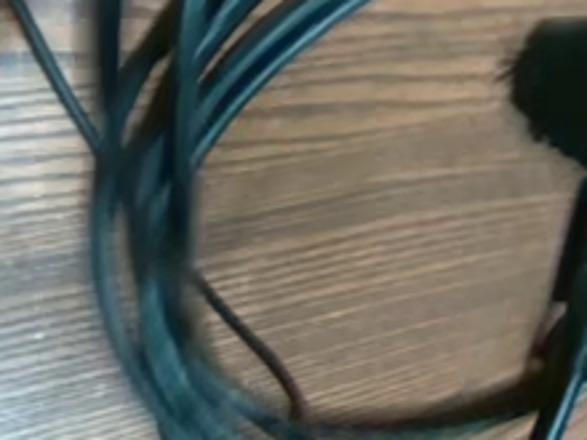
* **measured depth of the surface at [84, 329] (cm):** 26.8
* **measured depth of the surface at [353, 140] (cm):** 31.4
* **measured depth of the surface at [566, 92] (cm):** 14.6
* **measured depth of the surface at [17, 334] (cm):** 25.6
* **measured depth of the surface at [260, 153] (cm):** 29.3
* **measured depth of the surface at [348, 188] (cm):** 31.7
